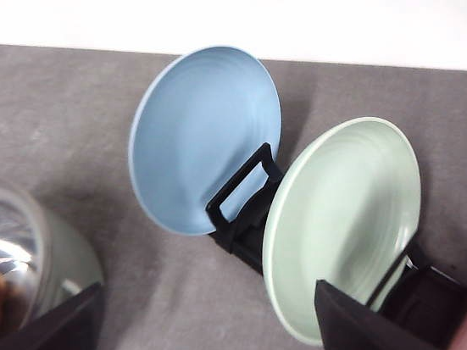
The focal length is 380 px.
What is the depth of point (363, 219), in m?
0.376
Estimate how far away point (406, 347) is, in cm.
8.4
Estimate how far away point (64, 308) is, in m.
0.105
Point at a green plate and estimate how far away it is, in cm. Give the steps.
Location: (342, 219)
Opposite edges: (274, 309), (400, 131)
Size in the image = √((400 - 274)² + (309 - 131)²) = 218 px
Actual size ≈ 19.3 cm
Depth = focal length × actual size / size in the image = 380 × 19.3 / 218 = 33.6 cm
